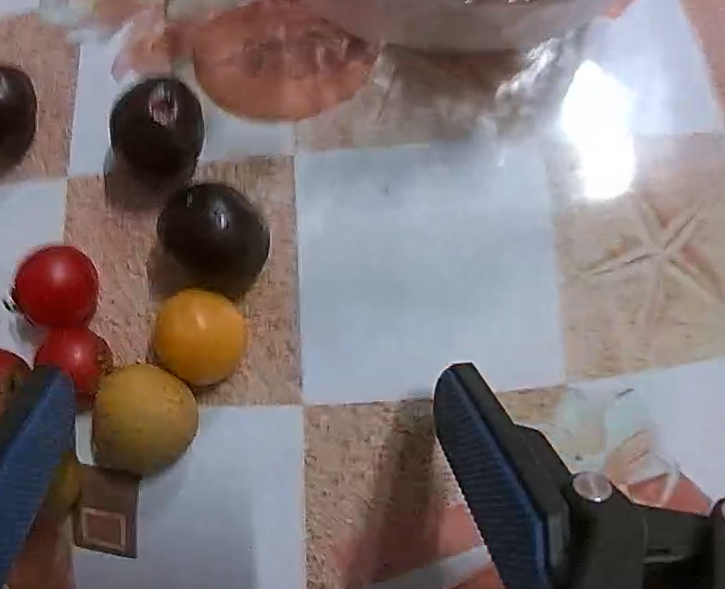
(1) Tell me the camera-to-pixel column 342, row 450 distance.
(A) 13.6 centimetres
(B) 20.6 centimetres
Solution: (A)
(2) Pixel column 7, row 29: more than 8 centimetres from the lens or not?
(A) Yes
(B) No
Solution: (A)
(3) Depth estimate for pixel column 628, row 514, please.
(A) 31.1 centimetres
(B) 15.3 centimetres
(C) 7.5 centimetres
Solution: (C)
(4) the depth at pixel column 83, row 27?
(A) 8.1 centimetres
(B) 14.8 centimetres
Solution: (B)
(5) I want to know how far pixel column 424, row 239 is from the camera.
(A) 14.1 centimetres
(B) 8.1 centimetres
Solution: (A)
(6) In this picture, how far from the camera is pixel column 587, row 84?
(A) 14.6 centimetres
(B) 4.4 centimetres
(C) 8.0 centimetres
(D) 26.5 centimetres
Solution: (A)
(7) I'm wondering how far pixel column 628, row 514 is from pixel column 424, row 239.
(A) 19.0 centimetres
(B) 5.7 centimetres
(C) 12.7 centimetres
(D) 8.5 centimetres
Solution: (D)
